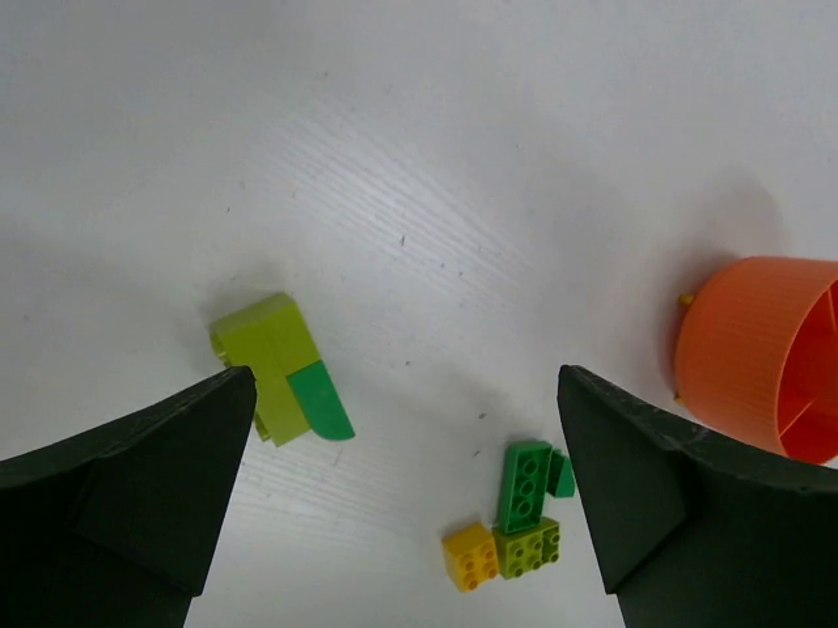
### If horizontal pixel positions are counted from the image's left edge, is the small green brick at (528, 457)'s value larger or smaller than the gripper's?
larger

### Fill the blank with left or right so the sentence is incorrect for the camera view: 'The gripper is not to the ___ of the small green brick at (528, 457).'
left

